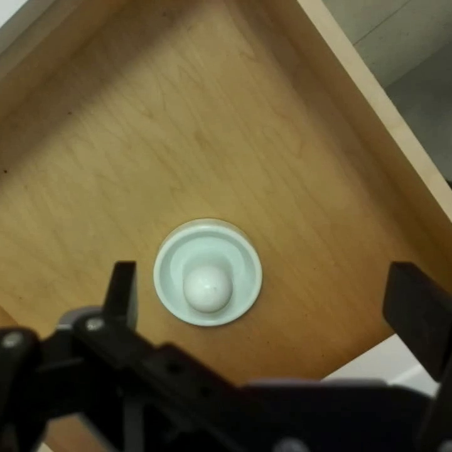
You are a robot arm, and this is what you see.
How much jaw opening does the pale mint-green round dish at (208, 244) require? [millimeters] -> ~100 mm
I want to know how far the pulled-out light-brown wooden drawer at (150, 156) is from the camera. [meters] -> ~0.415 m
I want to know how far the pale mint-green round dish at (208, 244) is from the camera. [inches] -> ~16.5 in
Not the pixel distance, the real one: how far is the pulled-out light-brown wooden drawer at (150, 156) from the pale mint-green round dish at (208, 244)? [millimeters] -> ~95 mm
